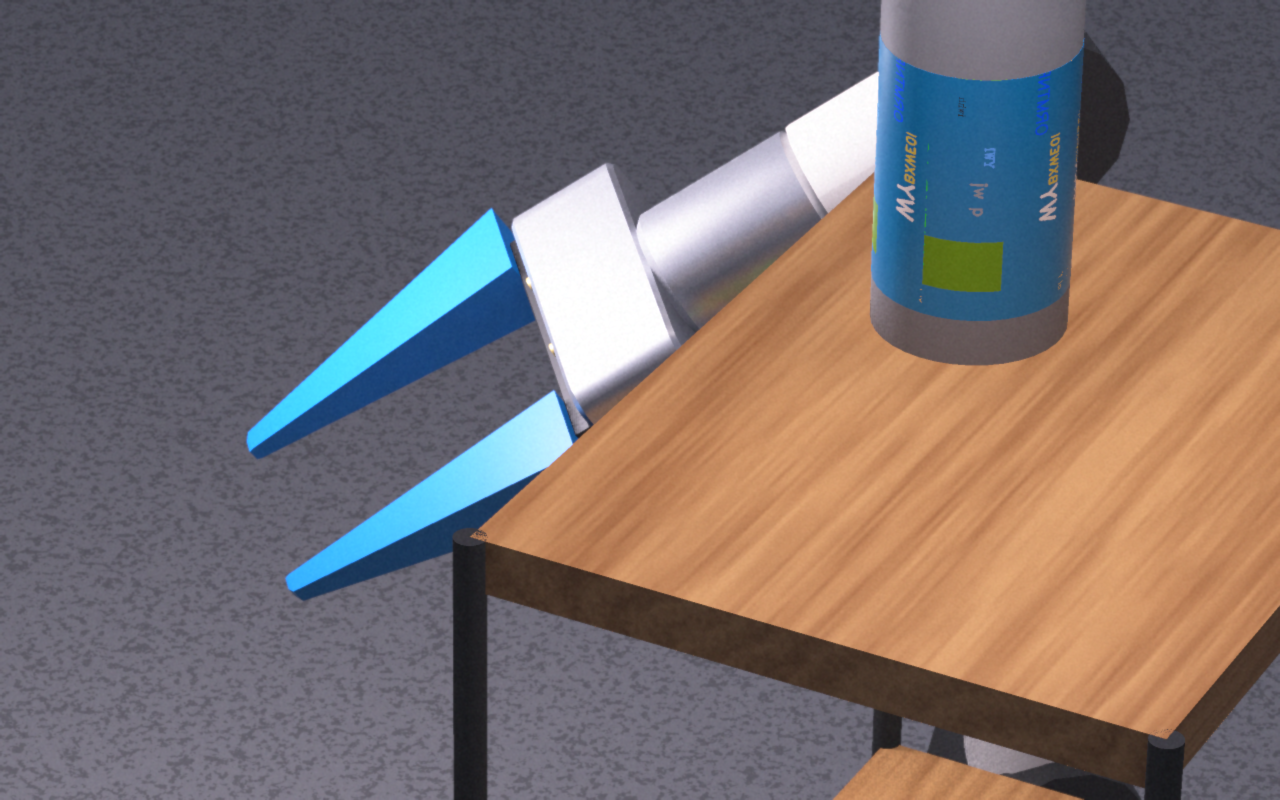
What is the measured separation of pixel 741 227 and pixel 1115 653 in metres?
0.390

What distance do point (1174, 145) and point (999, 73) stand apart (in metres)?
1.230

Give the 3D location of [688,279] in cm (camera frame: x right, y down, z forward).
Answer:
(1.6, -4.0, 190.3)

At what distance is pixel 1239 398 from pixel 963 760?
450 millimetres

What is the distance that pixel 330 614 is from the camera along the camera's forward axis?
2.452m

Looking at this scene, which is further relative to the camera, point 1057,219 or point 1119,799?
point 1119,799

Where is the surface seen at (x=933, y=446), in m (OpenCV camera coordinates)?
(0.084, 0.013, 1.638)

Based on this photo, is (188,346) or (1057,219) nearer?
(1057,219)

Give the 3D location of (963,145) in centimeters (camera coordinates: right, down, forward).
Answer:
(9.3, -7.3, 164.5)

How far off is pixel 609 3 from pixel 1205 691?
1497mm

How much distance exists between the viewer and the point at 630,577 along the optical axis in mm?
1573

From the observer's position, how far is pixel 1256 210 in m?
2.791

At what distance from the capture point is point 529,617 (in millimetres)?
2452

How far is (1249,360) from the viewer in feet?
5.527

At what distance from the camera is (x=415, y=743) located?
93.10 inches

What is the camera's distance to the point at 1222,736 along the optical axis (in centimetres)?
237.7

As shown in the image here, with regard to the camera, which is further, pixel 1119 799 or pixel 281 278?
pixel 281 278

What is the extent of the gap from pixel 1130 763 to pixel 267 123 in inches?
55.20

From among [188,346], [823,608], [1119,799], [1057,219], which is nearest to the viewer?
[823,608]

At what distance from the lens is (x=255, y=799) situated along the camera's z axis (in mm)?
2327

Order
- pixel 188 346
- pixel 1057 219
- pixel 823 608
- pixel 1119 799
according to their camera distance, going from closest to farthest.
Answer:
1. pixel 823 608
2. pixel 1057 219
3. pixel 1119 799
4. pixel 188 346

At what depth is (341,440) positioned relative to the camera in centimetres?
258.3

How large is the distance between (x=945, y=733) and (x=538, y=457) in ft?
0.922
